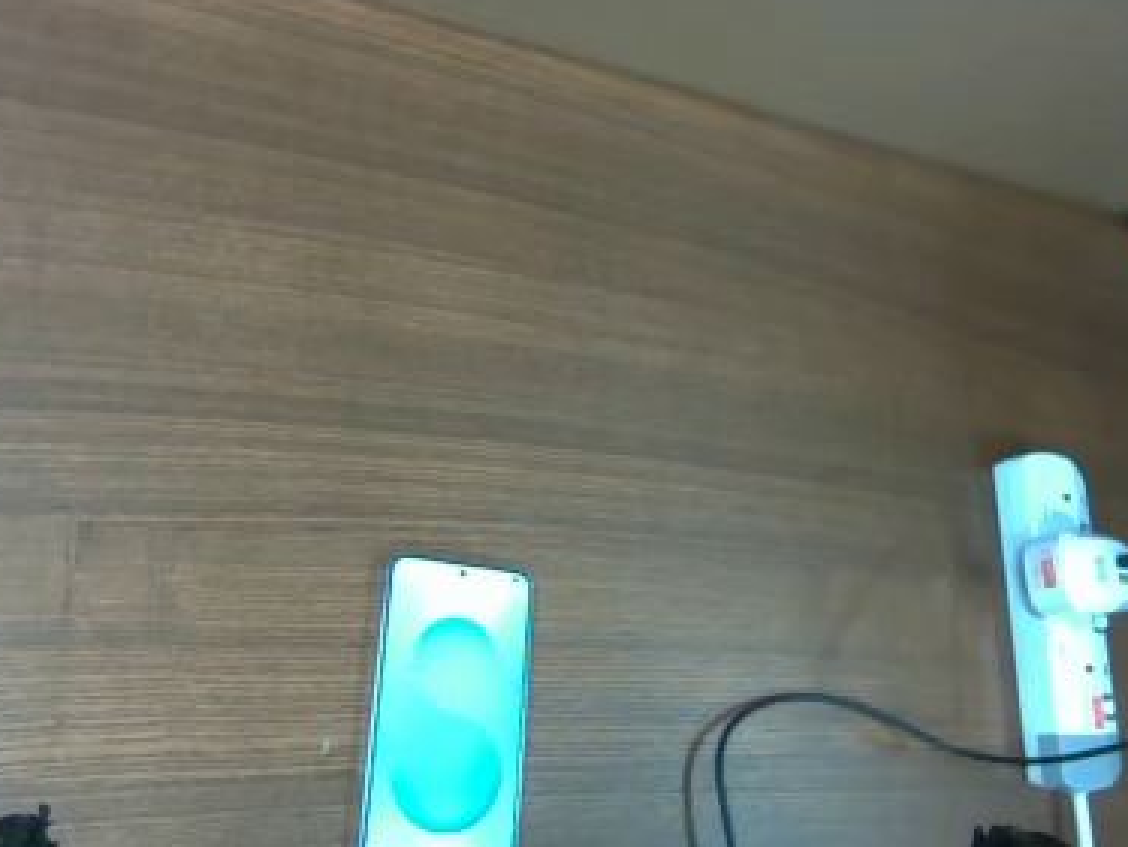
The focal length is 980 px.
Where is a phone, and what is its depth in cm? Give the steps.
Pixel: (456, 619)
Edge pixels: (373, 722), (523, 731)
Apparent size = √((523 - 373)² + (731 - 722)²) = 150 px
Physical size ≈ 6.9 cm
Depth = focal length · physical size / apparent size = 980 · 6.9 / 150 = 45.1 cm
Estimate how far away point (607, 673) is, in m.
0.48
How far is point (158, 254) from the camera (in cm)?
43.5
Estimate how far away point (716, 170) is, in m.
0.58
